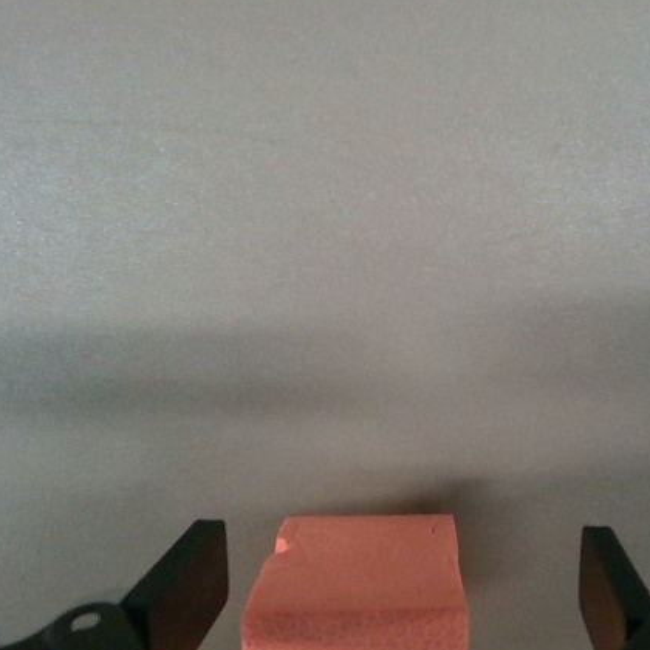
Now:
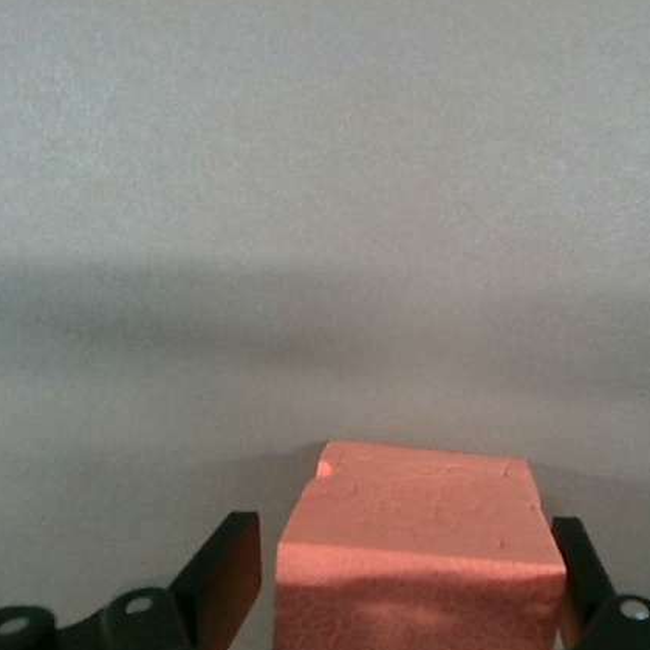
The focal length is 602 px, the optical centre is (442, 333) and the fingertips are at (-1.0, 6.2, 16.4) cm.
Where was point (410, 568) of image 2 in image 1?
[347, 621]
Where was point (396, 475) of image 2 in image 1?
[340, 543]
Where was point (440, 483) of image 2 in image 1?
[376, 545]
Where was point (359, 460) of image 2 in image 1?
[310, 533]
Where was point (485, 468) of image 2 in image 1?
[416, 527]
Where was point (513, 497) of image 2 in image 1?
[436, 550]
